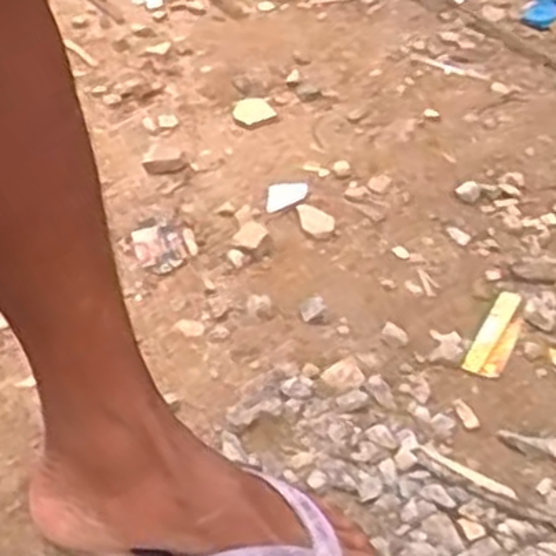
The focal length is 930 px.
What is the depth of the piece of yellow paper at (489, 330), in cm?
84.0
